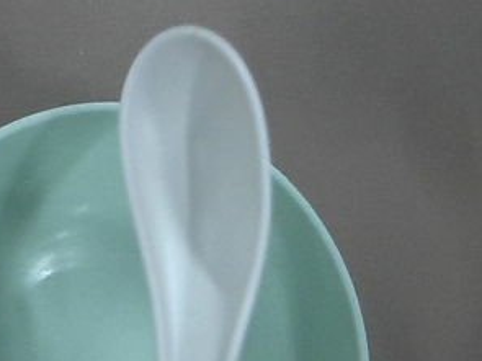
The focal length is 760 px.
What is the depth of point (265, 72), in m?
0.289
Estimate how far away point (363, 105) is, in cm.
29.6
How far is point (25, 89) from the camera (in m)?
0.264
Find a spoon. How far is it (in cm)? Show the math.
Pixel: (195, 142)
Edges: (143, 254), (266, 241)
Apparent size = √((266 - 143)² + (254 - 241)²) = 124 px
Real size ≈ 3.2 cm
Depth = focal length · real size / apparent size = 760 · 3.2 / 124 = 19.6 cm
